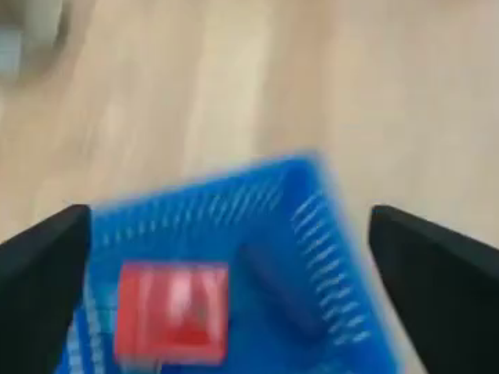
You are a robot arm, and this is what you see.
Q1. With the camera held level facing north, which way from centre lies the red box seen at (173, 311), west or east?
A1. West.

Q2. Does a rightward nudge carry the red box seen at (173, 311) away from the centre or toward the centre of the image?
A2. Toward the centre.

